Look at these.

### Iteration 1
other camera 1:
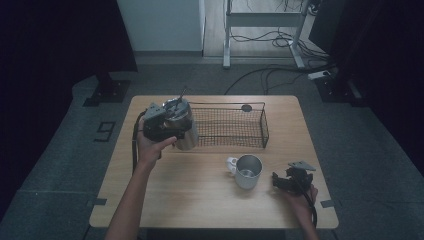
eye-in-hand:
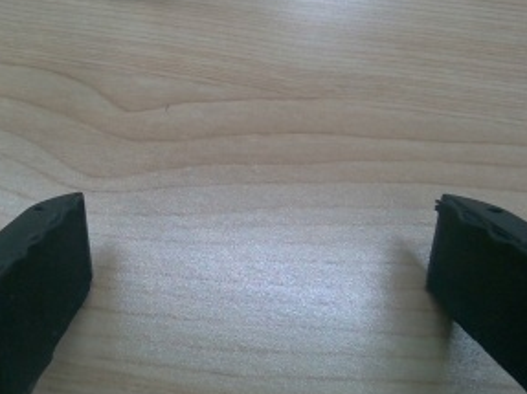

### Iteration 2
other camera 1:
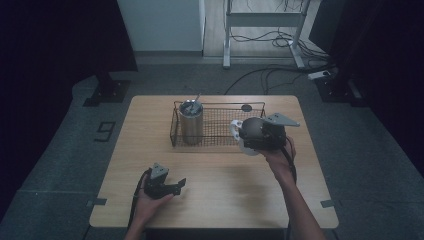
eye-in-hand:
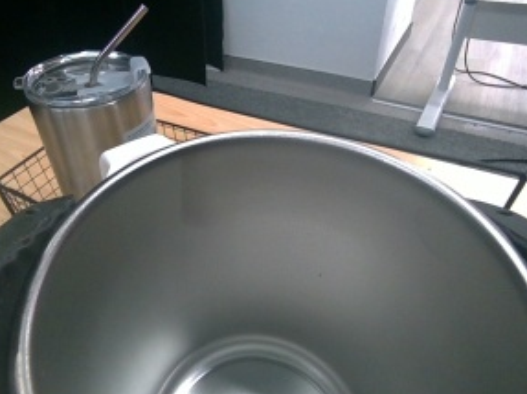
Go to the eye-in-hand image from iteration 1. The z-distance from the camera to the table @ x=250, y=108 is 12.6 centimetres.
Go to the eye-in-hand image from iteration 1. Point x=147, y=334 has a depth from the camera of 9.3 centimetres.
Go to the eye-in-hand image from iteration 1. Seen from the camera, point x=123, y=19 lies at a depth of 14.0 centimetres.
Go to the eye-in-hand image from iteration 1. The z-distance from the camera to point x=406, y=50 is 14.3 centimetres.
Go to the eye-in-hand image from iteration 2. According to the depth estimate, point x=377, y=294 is 9.1 centimetres from the camera.
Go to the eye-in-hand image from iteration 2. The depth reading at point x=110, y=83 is 26.5 centimetres.
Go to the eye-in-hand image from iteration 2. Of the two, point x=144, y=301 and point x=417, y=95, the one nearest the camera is point x=144, y=301.
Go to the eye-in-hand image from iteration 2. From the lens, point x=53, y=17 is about 121.2 centimetres away.
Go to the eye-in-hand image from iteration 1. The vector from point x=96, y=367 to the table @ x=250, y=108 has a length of 8.4 centimetres.
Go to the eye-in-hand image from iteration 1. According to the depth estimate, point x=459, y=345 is 9.9 centimetres from the camera.
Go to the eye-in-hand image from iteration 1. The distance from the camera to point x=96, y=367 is 8.8 centimetres.
